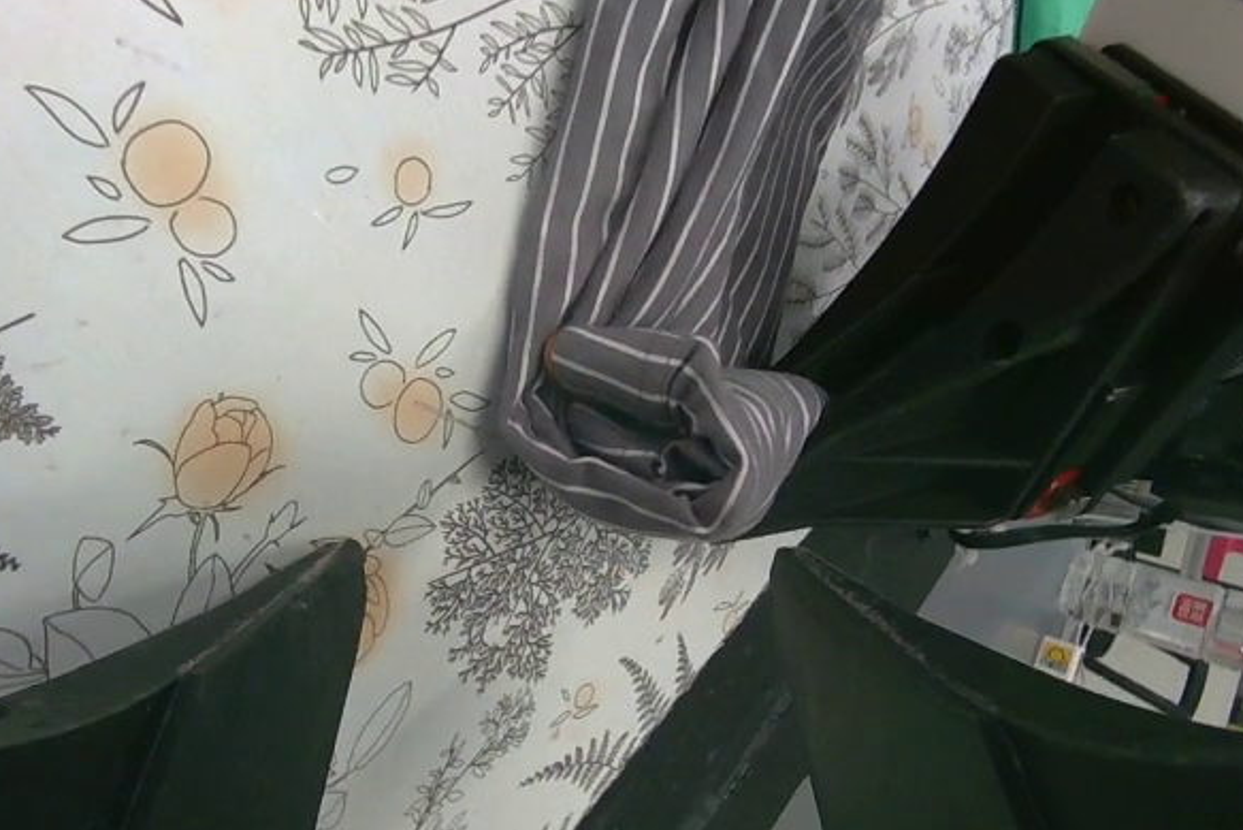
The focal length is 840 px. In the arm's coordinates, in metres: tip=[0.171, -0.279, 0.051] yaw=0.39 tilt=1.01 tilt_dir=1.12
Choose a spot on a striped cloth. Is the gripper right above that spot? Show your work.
Striped cloth: at (721, 50)
Going straight down, the gripper lands at: (437, 519)
Error right in the picture: about 0.063 m
Error up in the picture: about 0.094 m
Picture right, in the arm's axes = (cos(yaw), sin(yaw)) = (cos(0.39), sin(0.39)) = (0.925, 0.380)
Picture up, in the arm's axes = (-sin(yaw), cos(yaw)) = (-0.380, 0.925)
Move = error right * picture right + error up * picture up = 0.063 * (0.925, 0.380) + 0.094 * (-0.380, 0.925) = (0.023, 0.111) m
Target = tip + move = (0.171, -0.279) + (0.023, 0.111) = (0.194, -0.168) m
Length of the move = sqrt(0.023^2 + 0.111^2) = 0.113 m
Lined up (within 0.02 m)? 0.113 >= 0.02, so no
